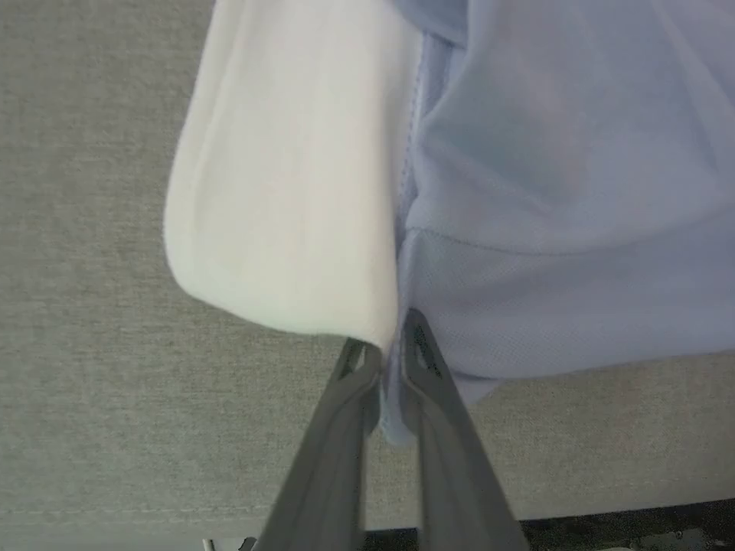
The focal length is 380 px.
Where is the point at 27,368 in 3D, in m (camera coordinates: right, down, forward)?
(-0.106, 0.029, 0.124)

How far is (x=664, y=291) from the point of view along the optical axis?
0.121 m

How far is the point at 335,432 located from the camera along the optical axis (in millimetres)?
65

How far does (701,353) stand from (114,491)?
21.6cm

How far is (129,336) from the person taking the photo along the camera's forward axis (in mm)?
122

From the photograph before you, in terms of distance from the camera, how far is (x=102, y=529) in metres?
0.135

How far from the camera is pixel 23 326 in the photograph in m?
0.122

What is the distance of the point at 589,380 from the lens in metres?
0.130

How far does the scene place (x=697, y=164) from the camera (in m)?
0.117

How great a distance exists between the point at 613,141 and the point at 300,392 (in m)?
0.134

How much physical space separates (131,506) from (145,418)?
0.035 meters

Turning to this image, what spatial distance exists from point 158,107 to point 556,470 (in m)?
0.181

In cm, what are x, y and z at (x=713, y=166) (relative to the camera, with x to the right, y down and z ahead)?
(12.0, -3.8, 11.6)

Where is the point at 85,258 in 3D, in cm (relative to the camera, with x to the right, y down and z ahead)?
(-8.5, -0.5, 12.0)

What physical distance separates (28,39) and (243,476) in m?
0.159

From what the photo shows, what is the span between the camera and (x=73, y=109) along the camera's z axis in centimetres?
12.0

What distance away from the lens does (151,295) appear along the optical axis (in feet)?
0.396

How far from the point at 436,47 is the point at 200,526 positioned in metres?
0.175
